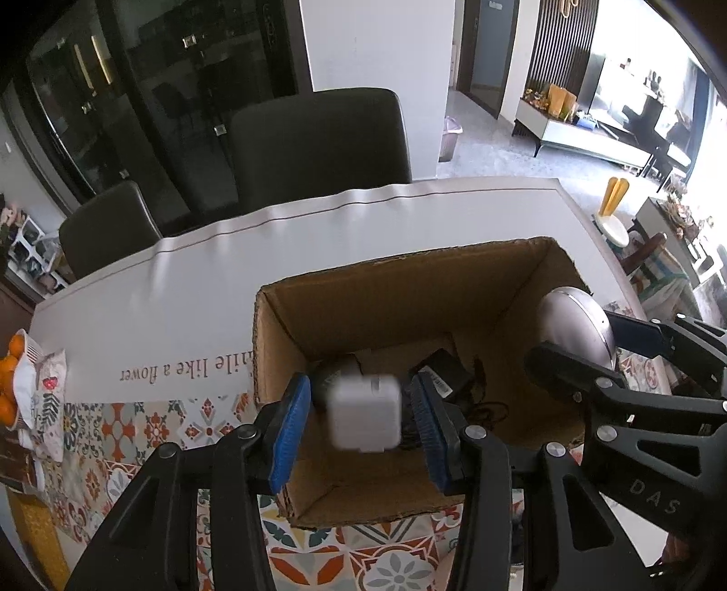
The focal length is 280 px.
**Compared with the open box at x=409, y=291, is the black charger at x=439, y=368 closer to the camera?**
no

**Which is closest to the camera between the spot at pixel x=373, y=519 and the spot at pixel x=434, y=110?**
the spot at pixel x=373, y=519

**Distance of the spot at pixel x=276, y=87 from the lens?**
85.0 cm

